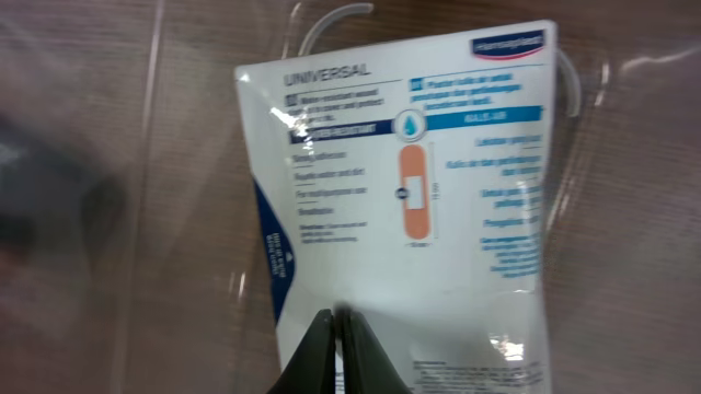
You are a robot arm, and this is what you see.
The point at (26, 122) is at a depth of 15.1 cm.
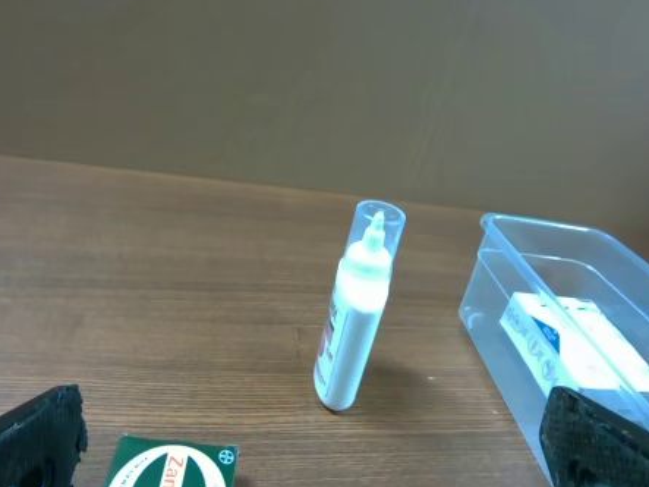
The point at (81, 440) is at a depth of 9.5 cm.
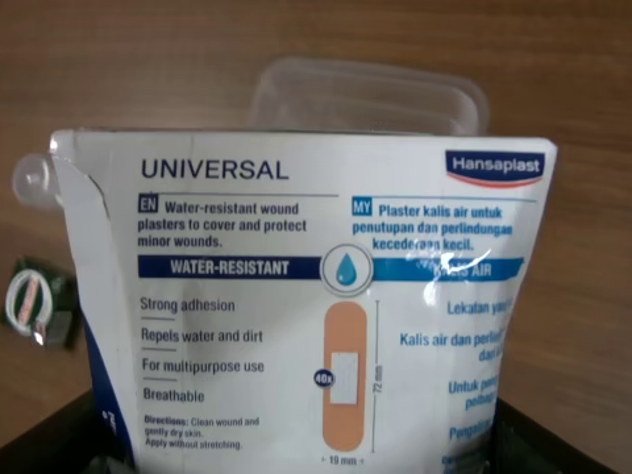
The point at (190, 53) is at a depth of 38.7 cm.
